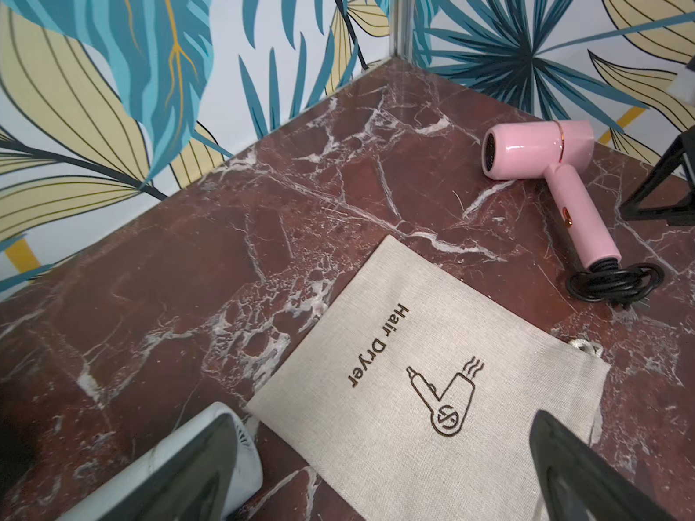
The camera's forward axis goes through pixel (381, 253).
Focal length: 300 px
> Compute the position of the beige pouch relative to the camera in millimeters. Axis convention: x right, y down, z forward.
(23, 118, 271)
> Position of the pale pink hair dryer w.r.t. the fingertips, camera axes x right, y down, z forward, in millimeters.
(183, -173, 269)
